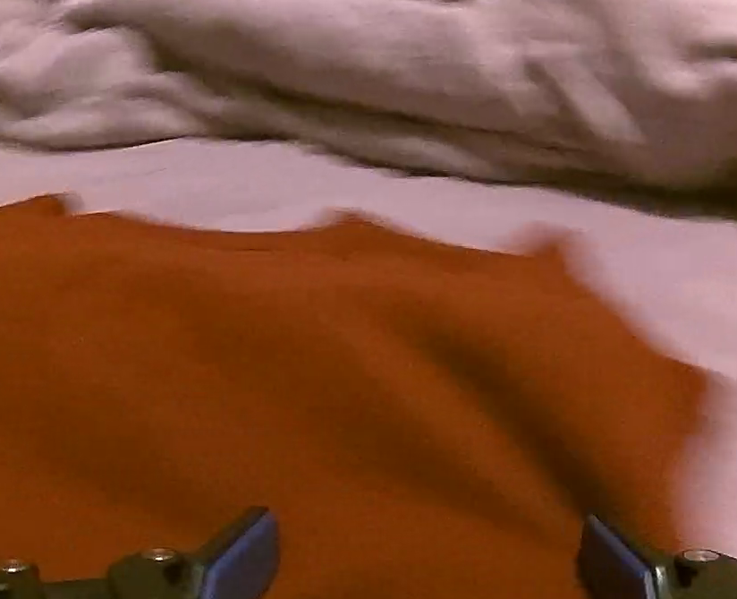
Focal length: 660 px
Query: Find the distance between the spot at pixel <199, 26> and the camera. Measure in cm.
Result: about 50.0 centimeters
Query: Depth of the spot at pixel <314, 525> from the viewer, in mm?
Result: about 159 millimeters
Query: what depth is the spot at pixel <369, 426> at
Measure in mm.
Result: about 184 millimeters
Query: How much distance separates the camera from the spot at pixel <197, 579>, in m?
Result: about 0.094 meters
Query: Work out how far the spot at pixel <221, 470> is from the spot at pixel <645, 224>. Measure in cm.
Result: about 30.4 centimeters
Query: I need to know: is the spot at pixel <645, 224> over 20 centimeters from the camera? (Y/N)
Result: Y
